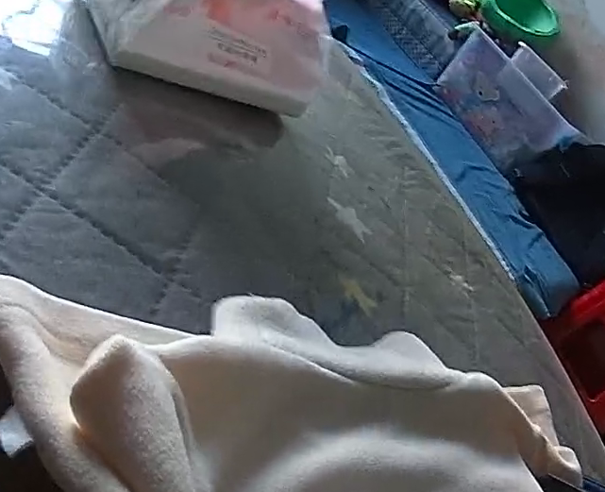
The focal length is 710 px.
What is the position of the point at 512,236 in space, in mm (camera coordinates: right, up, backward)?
(504, 34, -1642)

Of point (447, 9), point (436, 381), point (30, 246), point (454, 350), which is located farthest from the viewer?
point (447, 9)

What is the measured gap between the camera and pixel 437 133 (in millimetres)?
1773

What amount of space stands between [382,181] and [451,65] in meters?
1.712

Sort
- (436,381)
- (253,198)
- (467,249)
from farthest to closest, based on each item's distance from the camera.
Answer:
1. (467,249)
2. (253,198)
3. (436,381)

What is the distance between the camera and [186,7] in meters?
0.319

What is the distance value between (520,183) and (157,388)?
187.6 cm

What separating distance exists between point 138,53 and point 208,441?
0.207 meters

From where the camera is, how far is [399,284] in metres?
0.359

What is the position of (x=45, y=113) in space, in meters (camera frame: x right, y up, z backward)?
(-0.099, 0.055, -0.264)

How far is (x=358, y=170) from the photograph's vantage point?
0.425 metres

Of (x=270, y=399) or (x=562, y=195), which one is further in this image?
(x=562, y=195)

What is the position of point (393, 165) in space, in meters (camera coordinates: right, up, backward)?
(0.062, 0.055, -0.472)

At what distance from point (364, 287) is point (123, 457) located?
0.214 metres

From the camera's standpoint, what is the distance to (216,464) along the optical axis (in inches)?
6.84

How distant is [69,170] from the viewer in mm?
250

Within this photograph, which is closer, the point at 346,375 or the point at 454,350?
the point at 346,375

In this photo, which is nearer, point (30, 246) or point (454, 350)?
point (30, 246)

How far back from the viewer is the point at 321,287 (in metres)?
0.308

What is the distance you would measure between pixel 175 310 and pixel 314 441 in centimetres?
6.9

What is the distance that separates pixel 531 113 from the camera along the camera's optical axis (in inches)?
73.85

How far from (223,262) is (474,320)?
0.182m

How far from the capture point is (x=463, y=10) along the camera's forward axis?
83.43 inches
